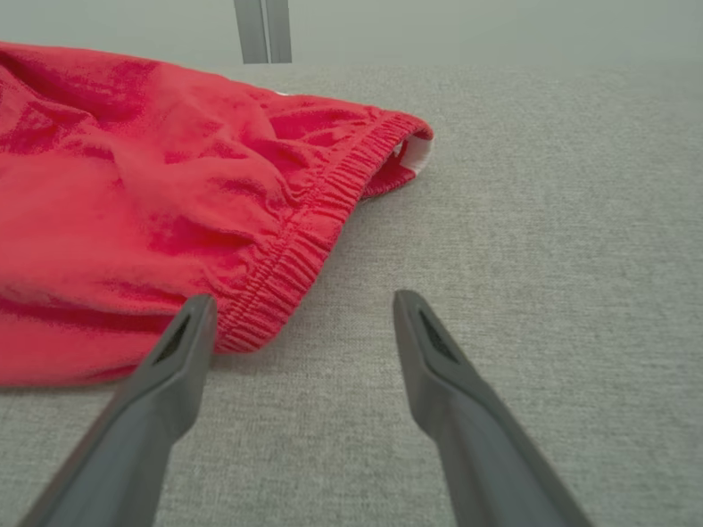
Query: Could you estimate how far the surface at 548,365 is from the camera? A rough figure will do. Tell me briefly.
Result: Roughly 16cm from the viewpoint.
Query: Range to the surface at 240,487? A rough figure will do. Answer in a sentence.
Result: I'd estimate 13cm.
Query: How far away does the surface at 73,299 sit from the point where this was shot? A rough figure will do. Tell me briefly.
Result: About 13cm.
Query: Based on this photo, what's the distance between the surface at 121,140 and the surface at 548,365? A rough figure will do. Tell me briefly.
Result: Close to 20cm.
Query: Camera-to-surface at 69,232 range? A rough figure will do. Tell me briefly.
Result: Maybe 15cm.
Query: What's the depth of the surface at 435,23 in this frame? A rough figure will do. Answer in a sentence.
Result: The surface at 435,23 sits about 63cm away.
Query: What's the z-distance of the surface at 684,303 from the camera? A rough figure will do. Tell me briefly.
Result: Maybe 18cm.
